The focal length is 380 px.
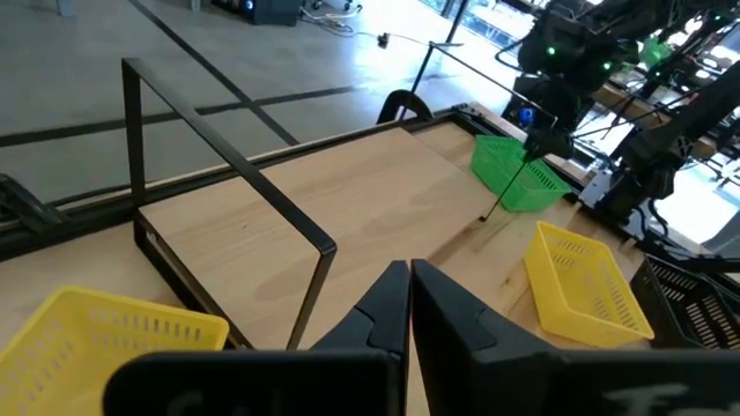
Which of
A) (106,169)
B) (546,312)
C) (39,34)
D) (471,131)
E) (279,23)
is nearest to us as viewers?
(546,312)

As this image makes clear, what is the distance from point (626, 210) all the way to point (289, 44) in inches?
122.45

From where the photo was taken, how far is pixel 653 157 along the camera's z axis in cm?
60.4

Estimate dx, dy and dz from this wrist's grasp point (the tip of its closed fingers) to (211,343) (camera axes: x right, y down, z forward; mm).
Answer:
(-128, 76, 159)

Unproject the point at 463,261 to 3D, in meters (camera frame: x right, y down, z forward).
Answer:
(0.117, 0.065, 0.488)

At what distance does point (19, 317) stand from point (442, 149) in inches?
24.19

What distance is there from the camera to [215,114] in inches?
81.30

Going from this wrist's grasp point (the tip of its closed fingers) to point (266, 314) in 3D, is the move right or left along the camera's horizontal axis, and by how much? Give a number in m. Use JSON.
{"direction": "left", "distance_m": 0.095}

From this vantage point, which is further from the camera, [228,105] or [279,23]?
[279,23]

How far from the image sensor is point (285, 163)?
1.468ft

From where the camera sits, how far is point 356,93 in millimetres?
2872

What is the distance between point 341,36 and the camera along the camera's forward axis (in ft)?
12.38

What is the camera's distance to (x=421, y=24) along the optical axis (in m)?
4.92

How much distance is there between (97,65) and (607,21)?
8.162 ft

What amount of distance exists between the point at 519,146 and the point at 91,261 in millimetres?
652

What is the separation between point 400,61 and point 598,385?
13.333ft

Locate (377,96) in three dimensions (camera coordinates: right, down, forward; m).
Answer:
(0.030, -0.906, 2.937)

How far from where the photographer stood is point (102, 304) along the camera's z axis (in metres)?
0.25

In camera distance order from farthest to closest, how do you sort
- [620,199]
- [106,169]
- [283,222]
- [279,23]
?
[279,23], [106,169], [620,199], [283,222]

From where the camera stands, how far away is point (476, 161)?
665 millimetres

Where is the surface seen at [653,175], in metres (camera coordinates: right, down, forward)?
(0.469, -0.062, 0.620)

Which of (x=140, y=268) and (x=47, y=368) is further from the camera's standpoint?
(x=140, y=268)

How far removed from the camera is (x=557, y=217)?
660 mm

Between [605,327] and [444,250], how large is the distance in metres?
0.20

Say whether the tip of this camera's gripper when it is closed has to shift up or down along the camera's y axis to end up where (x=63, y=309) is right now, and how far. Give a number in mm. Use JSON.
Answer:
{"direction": "down", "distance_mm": 45}

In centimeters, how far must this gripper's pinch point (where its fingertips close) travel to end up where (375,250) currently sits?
27.8

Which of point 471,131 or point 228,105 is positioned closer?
point 471,131
